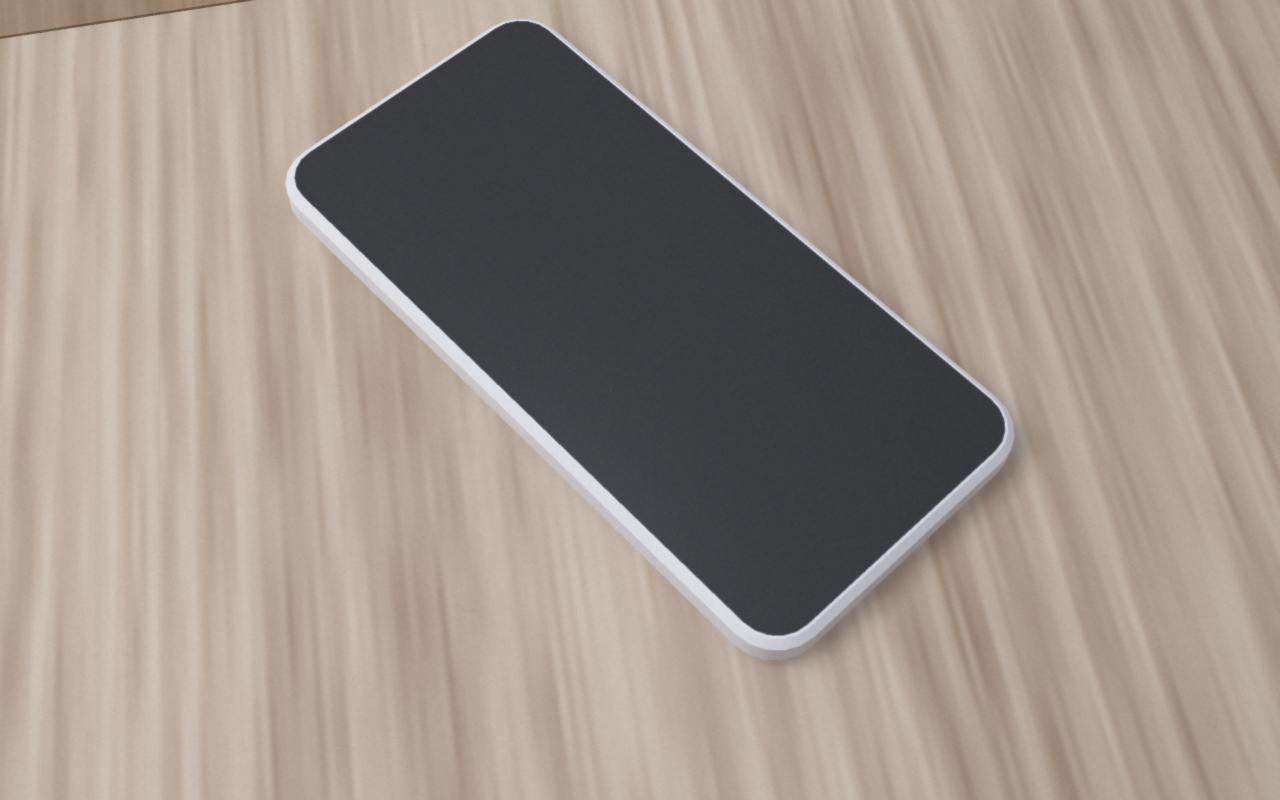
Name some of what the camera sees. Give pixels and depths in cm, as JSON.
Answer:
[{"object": "phone", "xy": [654, 333], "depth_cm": 31.0}]

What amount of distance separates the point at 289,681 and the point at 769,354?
108 millimetres

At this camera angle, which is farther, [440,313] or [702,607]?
[440,313]

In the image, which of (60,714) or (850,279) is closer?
(60,714)

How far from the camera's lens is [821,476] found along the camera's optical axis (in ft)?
0.969

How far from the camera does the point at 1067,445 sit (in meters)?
0.309

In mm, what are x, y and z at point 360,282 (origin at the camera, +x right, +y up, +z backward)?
(-57, 24, -325)

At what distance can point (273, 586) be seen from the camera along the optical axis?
0.955 ft

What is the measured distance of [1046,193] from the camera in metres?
0.339

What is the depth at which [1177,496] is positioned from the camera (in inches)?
11.96

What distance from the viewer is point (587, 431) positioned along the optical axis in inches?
11.77

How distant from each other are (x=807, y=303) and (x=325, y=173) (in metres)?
0.103

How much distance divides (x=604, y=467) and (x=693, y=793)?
0.201ft

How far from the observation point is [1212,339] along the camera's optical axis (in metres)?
0.322

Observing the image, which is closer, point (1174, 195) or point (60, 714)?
point (60, 714)

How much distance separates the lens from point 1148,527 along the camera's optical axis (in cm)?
30.0

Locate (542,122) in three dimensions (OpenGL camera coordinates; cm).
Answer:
(-2.1, 5.8, -33.6)

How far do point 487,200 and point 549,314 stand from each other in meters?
0.031
